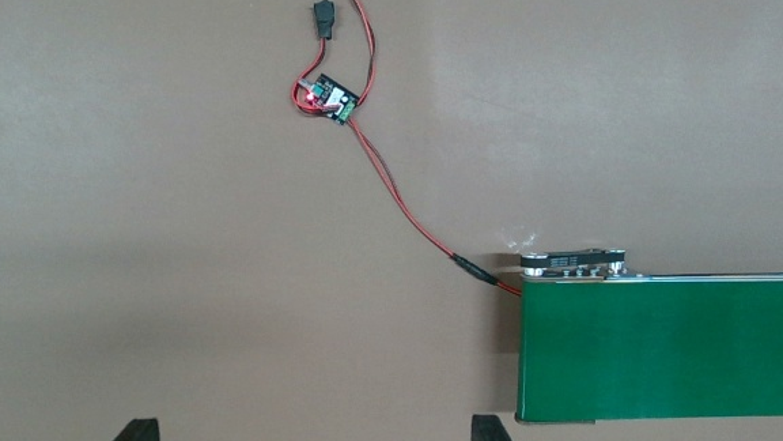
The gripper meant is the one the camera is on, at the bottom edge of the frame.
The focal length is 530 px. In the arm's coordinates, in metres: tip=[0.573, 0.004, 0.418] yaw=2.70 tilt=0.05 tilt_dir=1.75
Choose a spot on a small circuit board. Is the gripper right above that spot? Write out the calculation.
Small circuit board: at (328, 94)
Where the gripper would land: (332, 236)
Error right in the picture: about 0.000 m
Error up in the picture: about 0.153 m
Picture right, in the arm's axes = (cos(yaw), sin(yaw)) = (cos(2.70), sin(2.70)) = (-0.904, 0.427)
Picture up, in the arm's axes = (-sin(yaw), cos(yaw)) = (-0.427, -0.904)
Move = error right * picture right + error up * picture up = 0.000 * (-0.904, 0.427) + 0.153 * (-0.427, -0.904) = (-0.065, -0.138) m
New position = tip + move = (0.573, 0.004) + (-0.065, -0.138) = (0.508, -0.134) m
Length of the move = sqrt((-0.065)^2 + (-0.138)^2) = 0.153 m
Lined up (within 0.02 m)? 0.153 >= 0.02, so no
